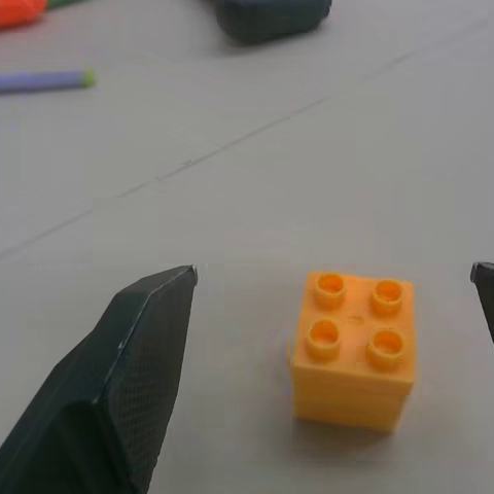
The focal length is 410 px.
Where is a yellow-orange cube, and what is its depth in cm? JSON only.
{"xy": [353, 364], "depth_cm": 10.9}
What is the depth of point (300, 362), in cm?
11.0
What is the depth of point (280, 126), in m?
0.259
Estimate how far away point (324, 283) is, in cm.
12.8
